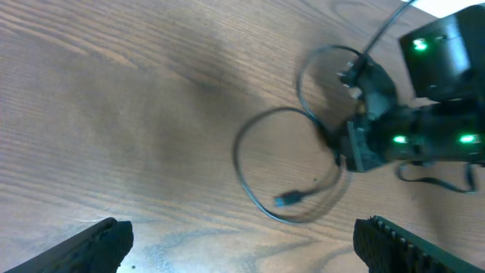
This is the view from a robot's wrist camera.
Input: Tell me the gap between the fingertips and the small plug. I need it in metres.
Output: 0.263 m
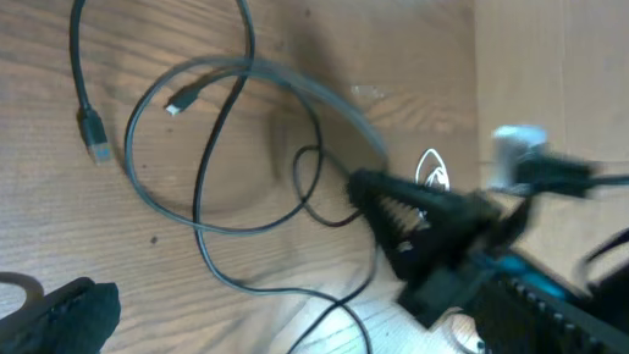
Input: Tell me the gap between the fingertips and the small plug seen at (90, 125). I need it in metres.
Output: 0.210 m
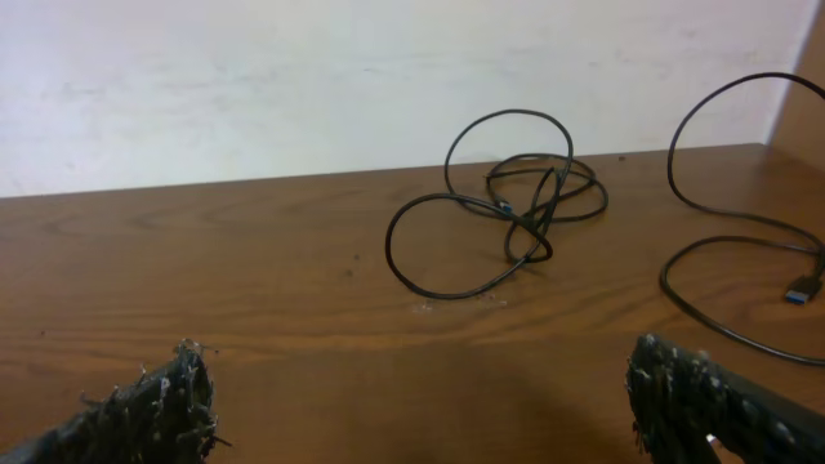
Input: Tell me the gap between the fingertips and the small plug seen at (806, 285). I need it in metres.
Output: 0.415 m
